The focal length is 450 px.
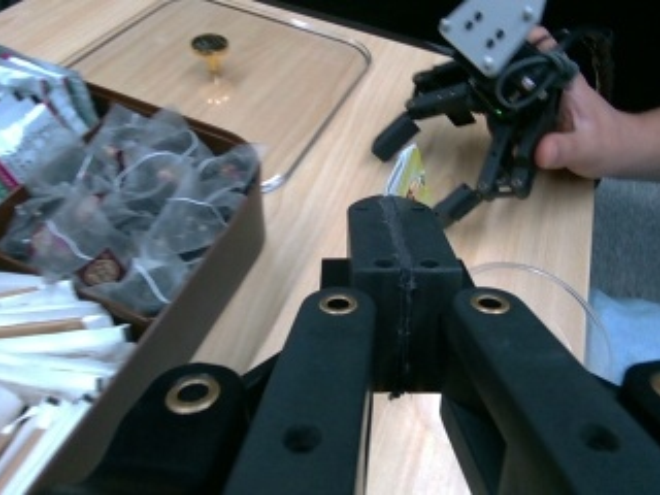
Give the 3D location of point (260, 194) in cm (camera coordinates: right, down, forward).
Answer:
(-4.2, -3.2, 27.7)

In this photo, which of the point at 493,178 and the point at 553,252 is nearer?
the point at 493,178

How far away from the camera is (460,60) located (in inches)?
11.99

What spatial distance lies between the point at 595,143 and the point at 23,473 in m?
0.36

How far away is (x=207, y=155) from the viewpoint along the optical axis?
0.28m

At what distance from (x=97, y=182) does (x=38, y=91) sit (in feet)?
0.28

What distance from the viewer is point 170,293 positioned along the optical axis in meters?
0.23

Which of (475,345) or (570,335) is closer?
(475,345)

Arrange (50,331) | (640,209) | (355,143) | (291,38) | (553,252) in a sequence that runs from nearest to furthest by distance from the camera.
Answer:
(50,331), (553,252), (355,143), (291,38), (640,209)

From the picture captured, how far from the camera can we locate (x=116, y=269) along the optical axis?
0.23m

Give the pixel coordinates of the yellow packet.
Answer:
[413,176]

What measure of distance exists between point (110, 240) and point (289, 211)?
134mm

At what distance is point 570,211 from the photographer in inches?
13.79

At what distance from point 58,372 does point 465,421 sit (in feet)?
0.63

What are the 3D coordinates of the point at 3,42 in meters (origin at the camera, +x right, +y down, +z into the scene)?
(-0.312, -0.197, 0.440)

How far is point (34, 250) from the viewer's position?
246mm

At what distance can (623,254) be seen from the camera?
116.1cm

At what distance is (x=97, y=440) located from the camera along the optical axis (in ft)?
0.64
